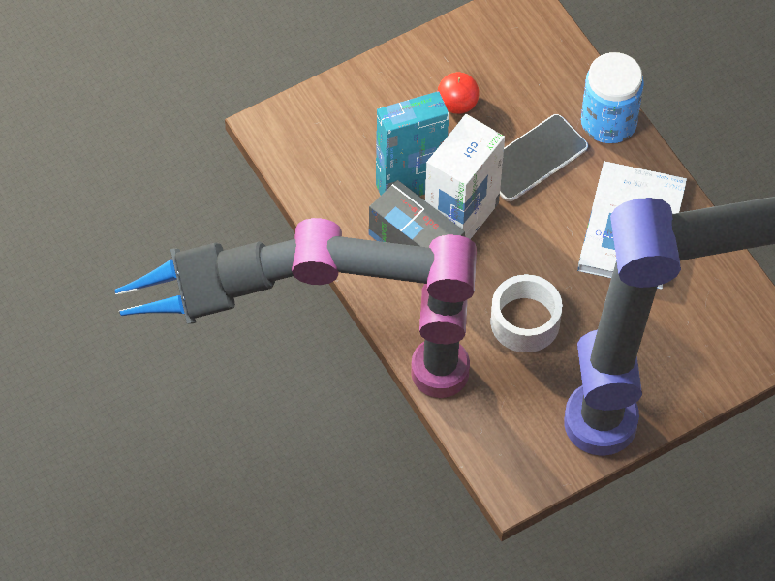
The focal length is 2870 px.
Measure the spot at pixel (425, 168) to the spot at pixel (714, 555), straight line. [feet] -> 2.9
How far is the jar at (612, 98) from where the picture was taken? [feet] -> 13.1
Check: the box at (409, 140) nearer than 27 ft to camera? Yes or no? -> Yes.
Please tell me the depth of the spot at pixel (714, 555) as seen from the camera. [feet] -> 14.7
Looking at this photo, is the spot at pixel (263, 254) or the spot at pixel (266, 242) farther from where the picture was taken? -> spot at pixel (266, 242)
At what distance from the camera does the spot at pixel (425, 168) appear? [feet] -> 13.1
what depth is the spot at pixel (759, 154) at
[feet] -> 15.9
